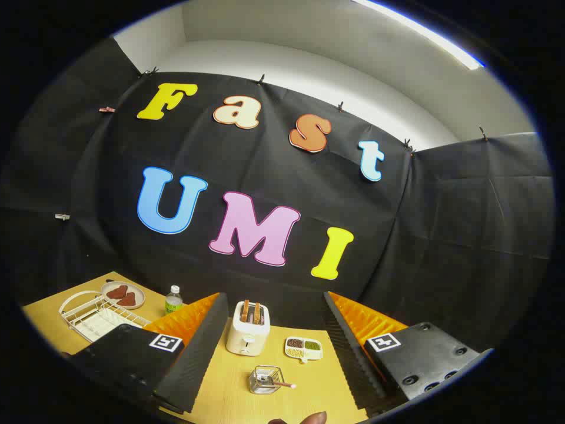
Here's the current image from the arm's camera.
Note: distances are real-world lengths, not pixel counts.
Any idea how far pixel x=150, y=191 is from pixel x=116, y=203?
0.226 m

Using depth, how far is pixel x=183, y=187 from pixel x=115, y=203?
0.413 m

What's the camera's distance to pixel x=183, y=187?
0.781 m

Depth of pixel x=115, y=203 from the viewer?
0.699 m

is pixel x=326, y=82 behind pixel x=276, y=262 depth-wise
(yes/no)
Yes

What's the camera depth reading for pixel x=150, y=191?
0.744 m

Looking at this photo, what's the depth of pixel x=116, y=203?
0.701 m

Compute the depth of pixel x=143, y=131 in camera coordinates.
0.742 m

